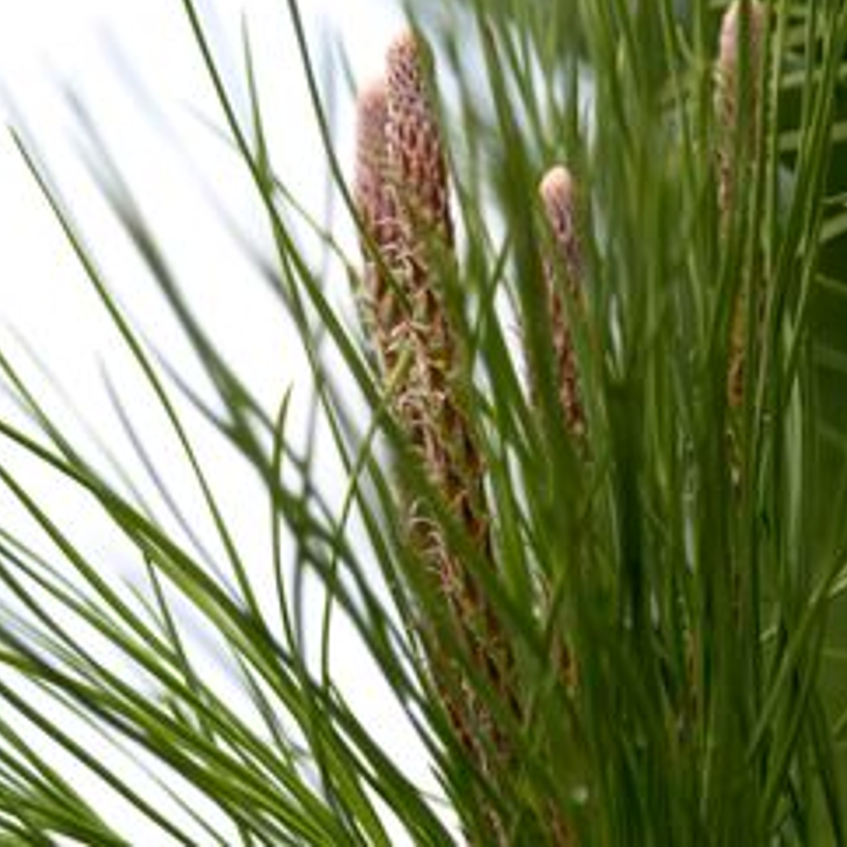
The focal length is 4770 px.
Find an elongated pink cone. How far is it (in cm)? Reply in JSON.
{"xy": [425, 369], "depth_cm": 77.2}
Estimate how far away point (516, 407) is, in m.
0.743
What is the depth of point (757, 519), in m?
0.774
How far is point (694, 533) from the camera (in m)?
0.760
